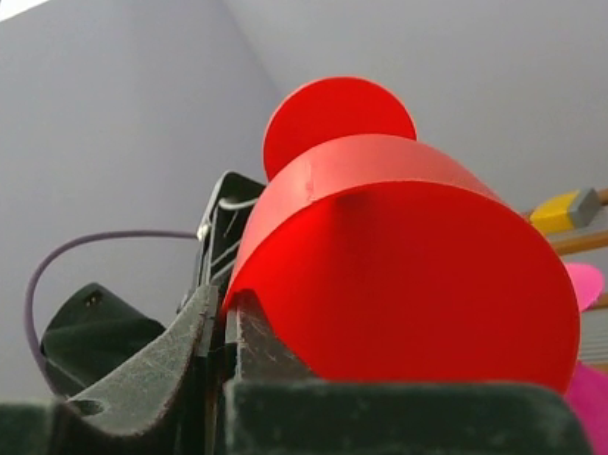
- range to the point at (165, 379): 83 millimeters
- closest to lens, the point at (142, 330) or the point at (233, 105): the point at (142, 330)
- the point at (109, 217) range from camera: 902 millimeters
- Euclidean distance the point at (574, 385) to the point at (515, 103): 516 millimeters
- the point at (71, 147) camera depth: 885 millimeters
- the point at (574, 385) camera distance: 372 millimeters
